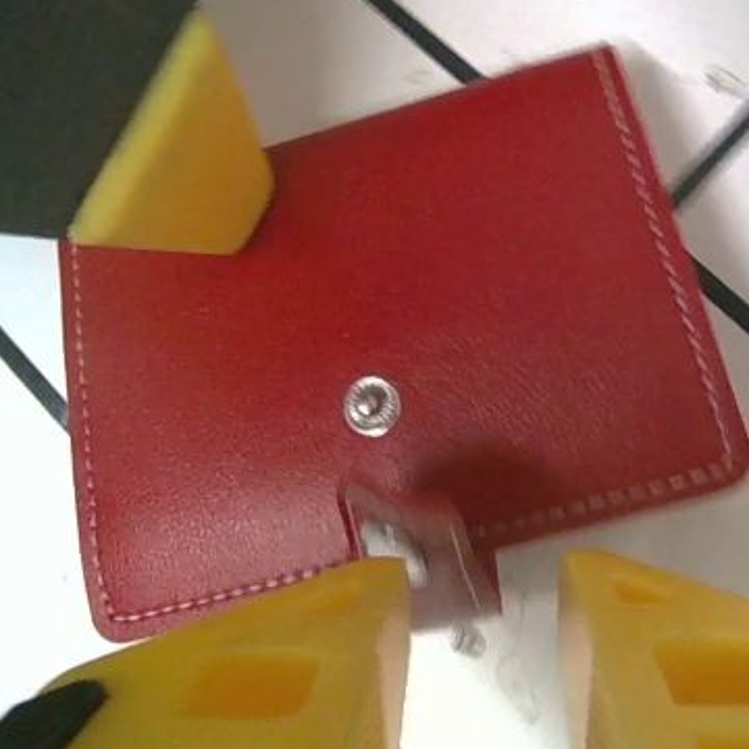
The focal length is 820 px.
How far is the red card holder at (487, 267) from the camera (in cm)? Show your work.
Real size ~ 10.5 cm
Edges: (73, 462), (694, 267)
Size in pixels = sqrt((694 - 73)**2 + (462 - 267)**2) = 651 px
Depth = focal length * real size / size in pixels = 820 * 10.5 / 651 = 13.2 cm
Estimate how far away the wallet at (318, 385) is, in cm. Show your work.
Real size ~ 10.5 cm
Edges: (73, 462), (694, 268)
Size in pixels = sqrt((694 - 73)**2 + (462 - 268)**2) = 651 px
Depth = focal length * real size / size in pixels = 820 * 10.5 / 651 = 13.2 cm
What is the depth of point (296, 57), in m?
0.16
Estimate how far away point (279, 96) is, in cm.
16.0
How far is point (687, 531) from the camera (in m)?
0.14
